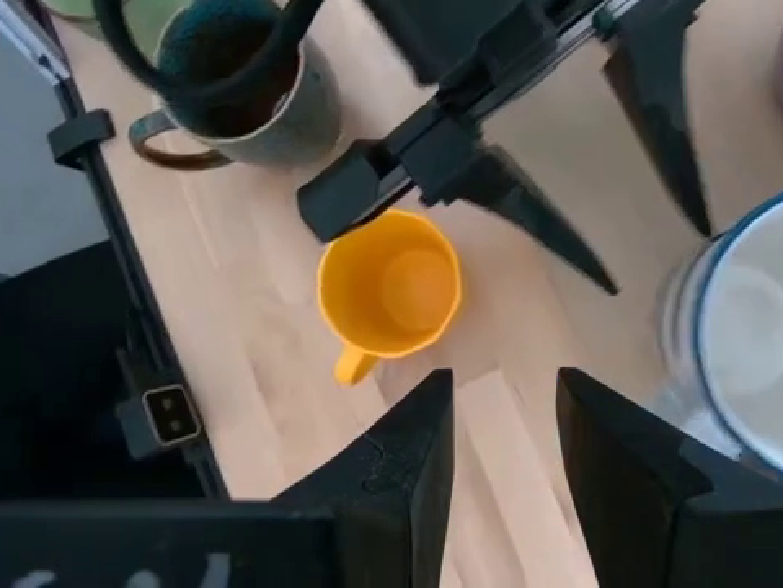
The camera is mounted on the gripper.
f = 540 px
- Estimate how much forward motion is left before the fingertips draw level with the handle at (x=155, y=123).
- about 26.1 cm
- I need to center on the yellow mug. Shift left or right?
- left
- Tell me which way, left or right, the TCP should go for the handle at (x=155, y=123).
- left
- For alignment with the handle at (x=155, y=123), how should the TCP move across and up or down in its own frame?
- 20.7 cm left and 4.0 cm up
